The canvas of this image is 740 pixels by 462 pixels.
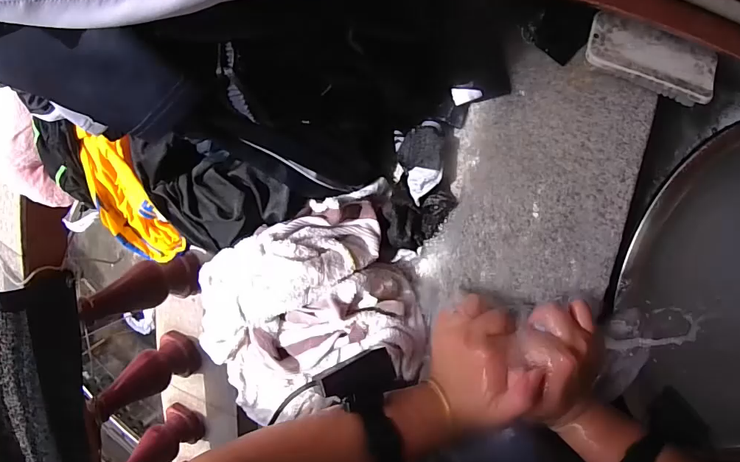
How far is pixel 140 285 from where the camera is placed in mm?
930

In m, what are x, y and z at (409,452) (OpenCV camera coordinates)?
(0.028, 0.194, 0.365)

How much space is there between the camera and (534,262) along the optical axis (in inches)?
17.00

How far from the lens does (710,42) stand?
0.290m

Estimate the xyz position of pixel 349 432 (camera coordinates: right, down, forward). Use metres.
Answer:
(-0.023, 0.159, 0.338)

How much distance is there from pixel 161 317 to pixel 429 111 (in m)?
1.033

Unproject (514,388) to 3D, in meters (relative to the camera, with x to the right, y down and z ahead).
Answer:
(0.114, 0.129, 0.340)

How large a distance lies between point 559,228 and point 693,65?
0.734ft

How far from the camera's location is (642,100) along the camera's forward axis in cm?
39.0

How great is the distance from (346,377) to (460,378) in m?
0.098

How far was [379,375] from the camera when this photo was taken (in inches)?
14.29

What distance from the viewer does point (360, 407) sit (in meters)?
0.359

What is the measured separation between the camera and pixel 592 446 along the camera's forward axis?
0.344 m

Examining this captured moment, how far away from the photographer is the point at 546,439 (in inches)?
14.98

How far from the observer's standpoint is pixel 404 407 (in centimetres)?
36.9

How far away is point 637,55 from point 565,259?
222mm
